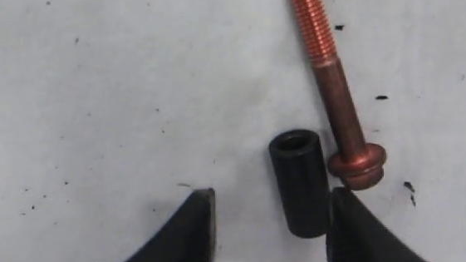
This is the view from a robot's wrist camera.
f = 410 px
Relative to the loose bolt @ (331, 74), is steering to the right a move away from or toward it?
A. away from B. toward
B
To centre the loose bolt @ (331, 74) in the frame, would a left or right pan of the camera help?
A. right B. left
A
